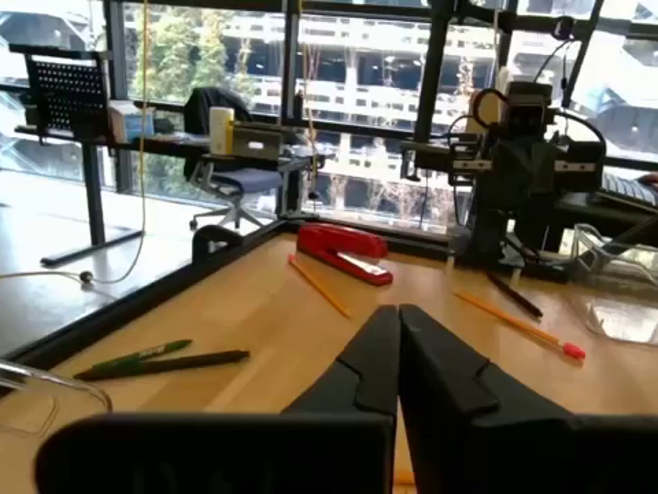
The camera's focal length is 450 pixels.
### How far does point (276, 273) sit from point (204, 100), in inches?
Around 100 inches.

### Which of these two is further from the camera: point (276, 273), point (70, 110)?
Point (70, 110).

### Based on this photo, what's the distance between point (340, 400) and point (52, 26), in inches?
Around 173 inches.

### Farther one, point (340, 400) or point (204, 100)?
Point (204, 100).

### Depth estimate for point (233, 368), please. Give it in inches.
Around 17 inches.

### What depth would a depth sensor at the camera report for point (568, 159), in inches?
Around 22 inches.

